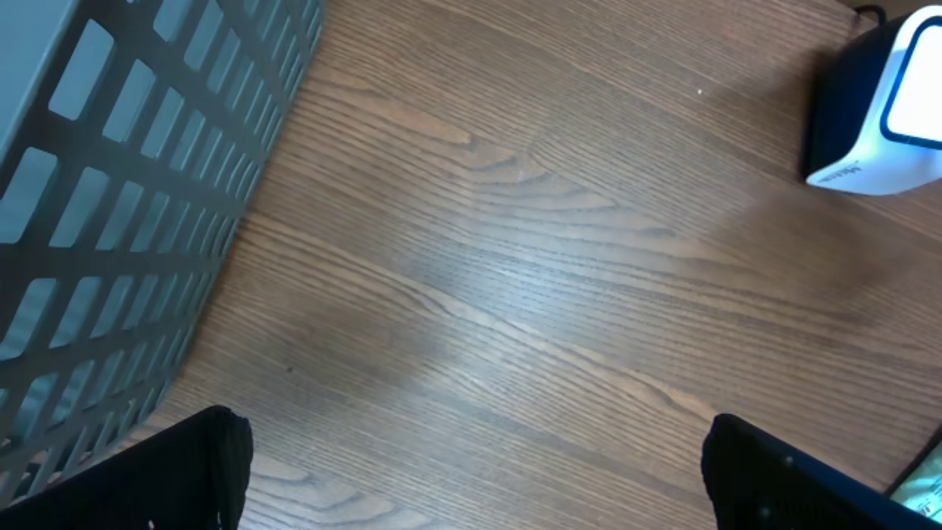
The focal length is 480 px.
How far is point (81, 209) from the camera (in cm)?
15.2
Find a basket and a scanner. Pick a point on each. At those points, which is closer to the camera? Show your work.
Basket: pixel (118, 192), depth ≈ 16.8 cm
Scanner: pixel (882, 103), depth ≈ 34.8 cm
Compare the depths: 16.8 < 34.8
Answer: basket
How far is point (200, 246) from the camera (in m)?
0.280
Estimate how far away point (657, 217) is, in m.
0.396
